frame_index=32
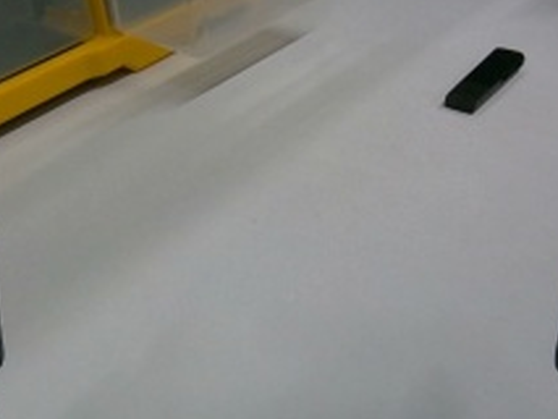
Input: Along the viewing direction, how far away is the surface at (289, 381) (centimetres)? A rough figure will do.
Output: 17 cm
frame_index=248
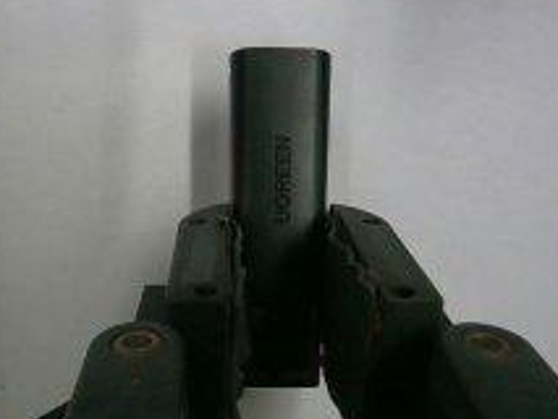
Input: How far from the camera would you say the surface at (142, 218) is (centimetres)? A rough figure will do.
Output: 12 cm
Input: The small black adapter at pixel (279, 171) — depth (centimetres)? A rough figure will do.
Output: 9 cm
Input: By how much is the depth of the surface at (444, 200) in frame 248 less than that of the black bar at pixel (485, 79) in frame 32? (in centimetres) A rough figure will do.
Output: 18 cm
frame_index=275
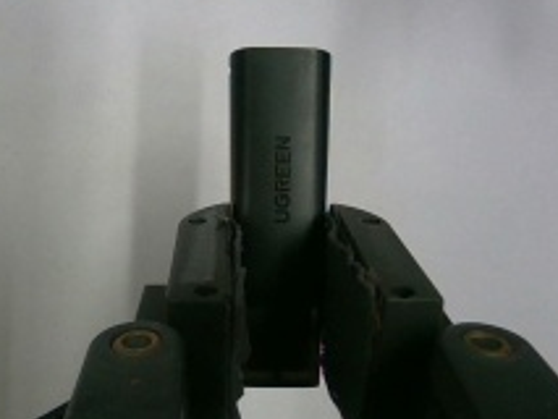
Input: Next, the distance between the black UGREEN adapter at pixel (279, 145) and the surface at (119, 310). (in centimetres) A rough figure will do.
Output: 10 cm
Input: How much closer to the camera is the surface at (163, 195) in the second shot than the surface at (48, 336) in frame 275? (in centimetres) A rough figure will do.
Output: 4 cm
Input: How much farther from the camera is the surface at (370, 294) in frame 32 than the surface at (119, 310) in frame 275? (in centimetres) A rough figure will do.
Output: 4 cm
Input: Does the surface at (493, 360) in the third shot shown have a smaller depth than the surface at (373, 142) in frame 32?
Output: Yes
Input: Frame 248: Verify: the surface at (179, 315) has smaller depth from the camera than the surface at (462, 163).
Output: Yes
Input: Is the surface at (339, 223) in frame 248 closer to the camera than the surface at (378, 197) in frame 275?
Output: Yes
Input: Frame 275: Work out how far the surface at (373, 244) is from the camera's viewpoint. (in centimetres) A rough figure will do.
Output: 8 cm
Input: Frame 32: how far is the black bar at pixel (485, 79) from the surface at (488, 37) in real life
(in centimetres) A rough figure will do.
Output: 7 cm
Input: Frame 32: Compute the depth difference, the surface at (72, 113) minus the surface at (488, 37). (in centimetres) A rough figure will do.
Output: -6 cm
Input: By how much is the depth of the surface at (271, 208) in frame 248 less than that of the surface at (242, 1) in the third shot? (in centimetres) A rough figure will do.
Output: 9 cm
